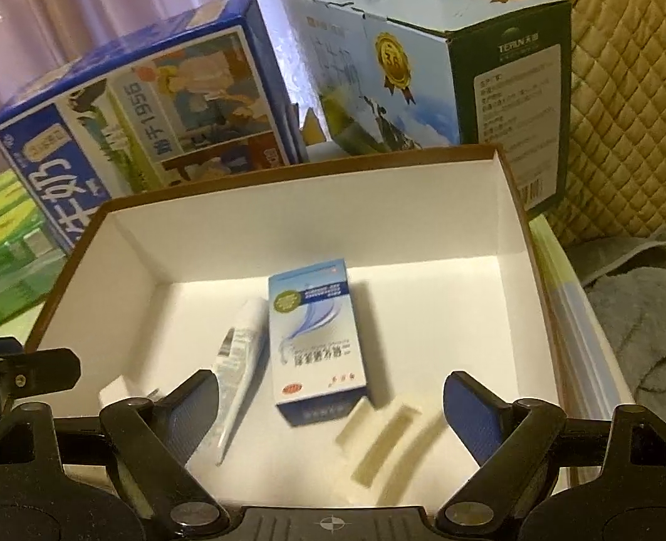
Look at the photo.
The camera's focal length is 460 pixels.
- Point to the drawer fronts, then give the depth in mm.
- not in frame
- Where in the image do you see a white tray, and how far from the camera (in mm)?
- (333,222), 378 mm
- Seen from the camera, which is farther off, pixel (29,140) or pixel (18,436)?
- pixel (29,140)
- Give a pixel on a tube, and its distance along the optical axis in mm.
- (239,366), 357 mm
